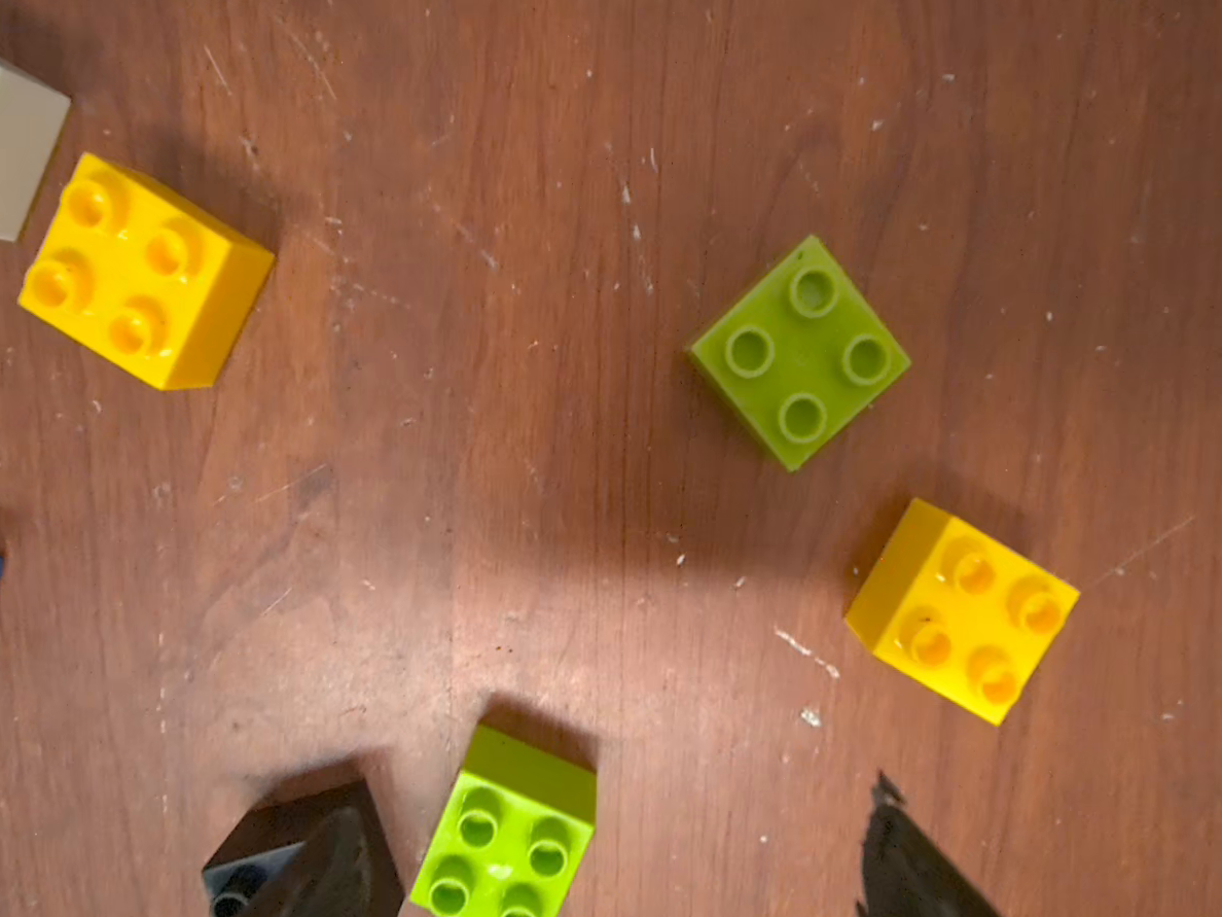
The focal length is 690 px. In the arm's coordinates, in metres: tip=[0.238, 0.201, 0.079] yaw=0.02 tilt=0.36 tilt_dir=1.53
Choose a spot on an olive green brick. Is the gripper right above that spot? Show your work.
Olive green brick: pixel (798, 352)
Where the gripper would land: (631, 663)
Gap right in the picture ≈ 0.032 m
Gap up in the picture ≈ 0.067 m
Picture right, in the arm's axes = (cos(yaw), sin(yaw)) = (cos(0.02), sin(0.02)) = (1.000, 0.020)
Picture up, in the arm's axes = (-sin(yaw), cos(yaw)) = (-0.020, 1.000)
Move = gap right * picture right + gap up * picture up = 0.032 * (1.000, 0.020) + 0.067 * (-0.020, 1.000) = (0.031, 0.068) m
New position = tip + move = (0.238, 0.201) + (0.031, 0.068) = (0.269, 0.269) m
Length of the move = sqrt(0.031^2 + 0.068^2) = 0.075 m
Lined up (within 0.02 m)? 0.075 >= 0.02, so no
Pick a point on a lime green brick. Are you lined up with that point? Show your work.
Lime green brick: pixel (505, 839)
Where the gripper would land: (631, 663)
Gap right in the picture ≈ -0.027 m
Gap up in the picture ≈ -0.029 m
Picture right, in the arm's axes = (cos(yaw), sin(yaw)) = (cos(0.02), sin(0.02)) = (1.000, 0.020)
Picture up, in the arm's axes = (-sin(yaw), cos(yaw)) = (-0.020, 1.000)
Move = gap right * picture right + gap up * picture up = -0.027 * (1.000, 0.020) + (-0.029) * (-0.020, 1.000) = (-0.026, -0.030) m
New position = tip + move = (0.238, 0.201) + (-0.026, -0.030) = (0.212, 0.171) m
Length of the move = sqrt((-0.026)^2 + (-0.030)^2) = 0.040 m
Lined up (within 0.02 m)? 0.040 >= 0.02, so no
